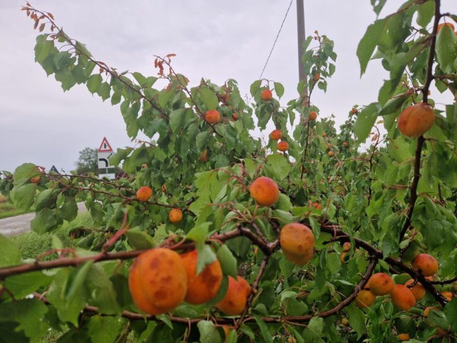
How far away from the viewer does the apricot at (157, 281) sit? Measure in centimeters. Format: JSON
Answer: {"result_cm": 30.6}
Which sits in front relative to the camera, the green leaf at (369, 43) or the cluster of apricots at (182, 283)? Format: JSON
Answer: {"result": "cluster of apricots"}
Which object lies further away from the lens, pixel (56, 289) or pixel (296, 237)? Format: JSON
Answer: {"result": "pixel (296, 237)"}
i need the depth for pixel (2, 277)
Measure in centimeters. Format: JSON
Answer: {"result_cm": 30.7}
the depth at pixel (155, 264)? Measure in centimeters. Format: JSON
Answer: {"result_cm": 31.0}
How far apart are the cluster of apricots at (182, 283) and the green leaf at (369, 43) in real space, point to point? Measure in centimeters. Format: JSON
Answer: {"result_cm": 34.0}
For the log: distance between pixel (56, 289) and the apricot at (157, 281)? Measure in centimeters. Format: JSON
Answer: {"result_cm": 8.8}
